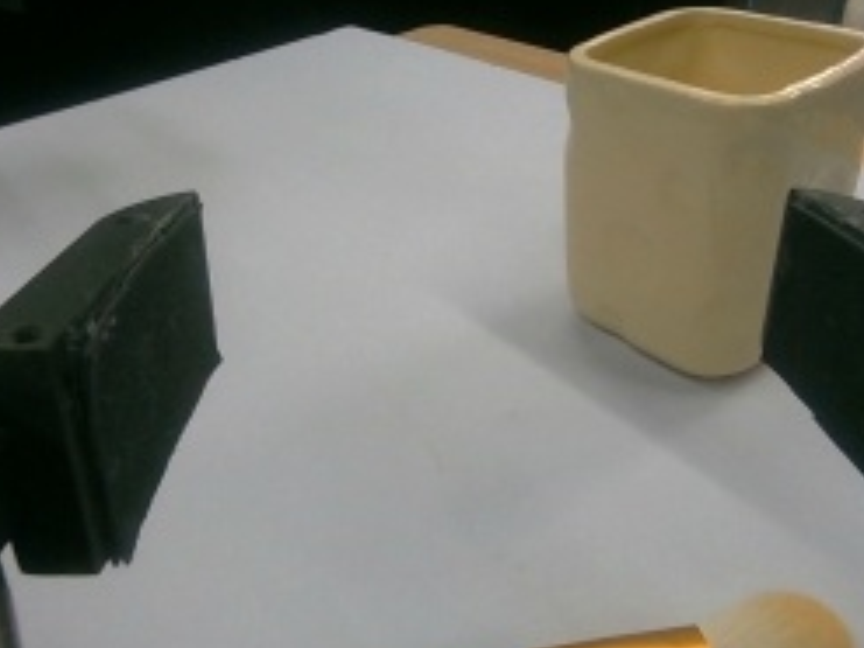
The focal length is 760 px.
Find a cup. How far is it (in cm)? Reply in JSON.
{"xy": [711, 180], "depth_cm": 22.7}
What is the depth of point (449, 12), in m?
1.34
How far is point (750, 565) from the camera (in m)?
0.21
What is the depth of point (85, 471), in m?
0.07
